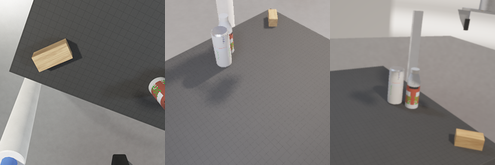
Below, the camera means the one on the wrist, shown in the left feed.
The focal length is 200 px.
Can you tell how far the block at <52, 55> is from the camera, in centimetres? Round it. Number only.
40

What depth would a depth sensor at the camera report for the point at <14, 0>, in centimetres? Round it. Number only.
108

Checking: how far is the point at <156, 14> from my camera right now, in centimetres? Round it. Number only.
42

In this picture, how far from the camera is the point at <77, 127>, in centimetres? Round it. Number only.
153

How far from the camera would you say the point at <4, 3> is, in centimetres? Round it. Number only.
109

